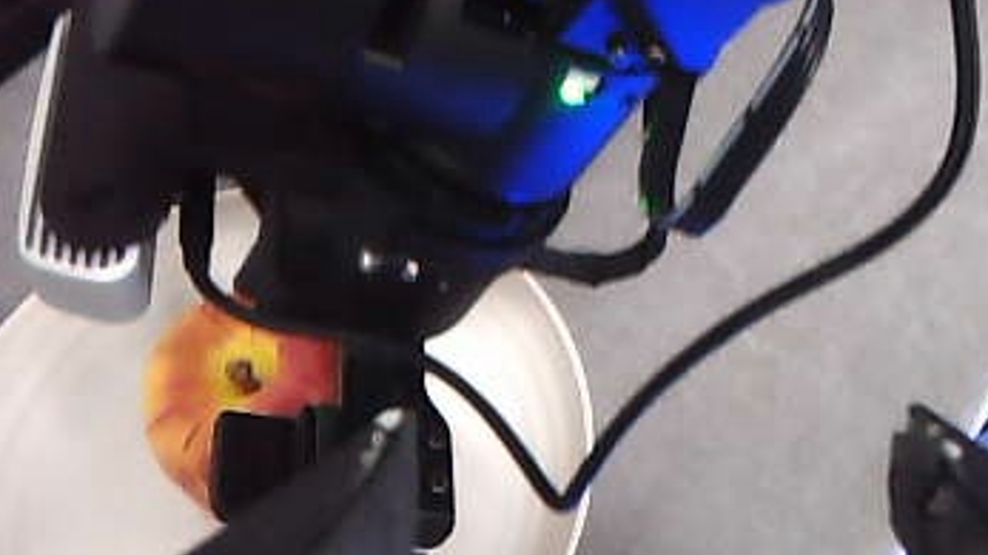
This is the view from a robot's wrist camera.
Where is the plate at (46, 505) left-right relative to the gripper fingers, and how far? Use a full sentence.
=> The left/right displacement of the plate at (46, 505) relative to the tool tip is 19.2 centimeters left.
How far are the fingers' ends from the apple at (217, 362)? Use a full sentence.
=> The separation between the fingertips and the apple at (217, 362) measures 28.3 centimeters.
In gripper-forward terms, how far away is the plate at (46, 505) from the tips? Use a full sentence.
=> In the gripper's forward direction, the gap from the tips to the plate at (46, 505) measures 23.3 centimeters.
